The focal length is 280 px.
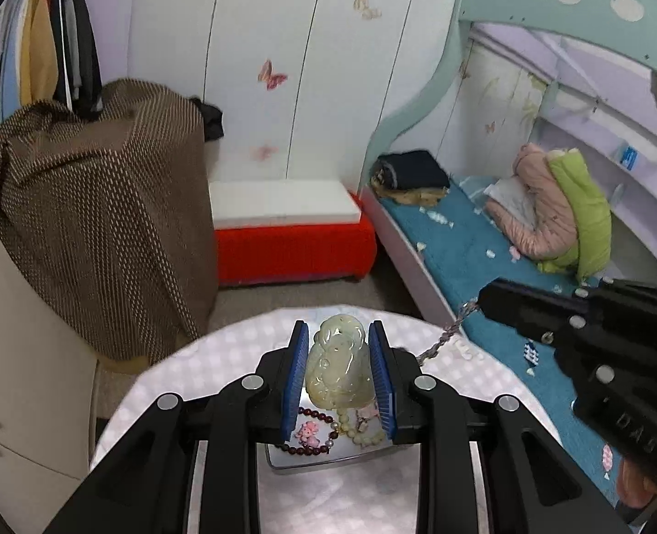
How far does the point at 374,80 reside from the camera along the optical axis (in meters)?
1.033

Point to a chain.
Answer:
[444, 337]

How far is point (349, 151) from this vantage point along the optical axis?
4.138 ft

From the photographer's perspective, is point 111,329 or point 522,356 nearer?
point 111,329

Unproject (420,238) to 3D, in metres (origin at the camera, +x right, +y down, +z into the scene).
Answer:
(0.345, -0.107, 1.022)

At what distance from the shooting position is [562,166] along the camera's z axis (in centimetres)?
87.0

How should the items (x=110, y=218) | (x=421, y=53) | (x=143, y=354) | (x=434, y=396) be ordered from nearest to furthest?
(x=434, y=396) → (x=110, y=218) → (x=143, y=354) → (x=421, y=53)

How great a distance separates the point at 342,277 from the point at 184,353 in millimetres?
1142

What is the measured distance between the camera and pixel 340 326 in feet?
0.421

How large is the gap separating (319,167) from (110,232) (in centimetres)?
103.3

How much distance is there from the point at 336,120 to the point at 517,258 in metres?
1.015

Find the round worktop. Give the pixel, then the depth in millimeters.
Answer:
[171, 372], 265 millimeters

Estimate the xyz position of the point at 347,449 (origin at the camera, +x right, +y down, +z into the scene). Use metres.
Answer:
(0.017, 0.180, 0.236)

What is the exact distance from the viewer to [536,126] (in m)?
1.300

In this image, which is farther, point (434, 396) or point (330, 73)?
point (330, 73)

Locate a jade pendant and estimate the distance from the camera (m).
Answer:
(338, 367), 0.116 m

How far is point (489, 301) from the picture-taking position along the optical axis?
111 mm

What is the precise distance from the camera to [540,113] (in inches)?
48.60

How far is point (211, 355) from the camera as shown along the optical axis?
0.291m

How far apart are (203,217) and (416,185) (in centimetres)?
85.9
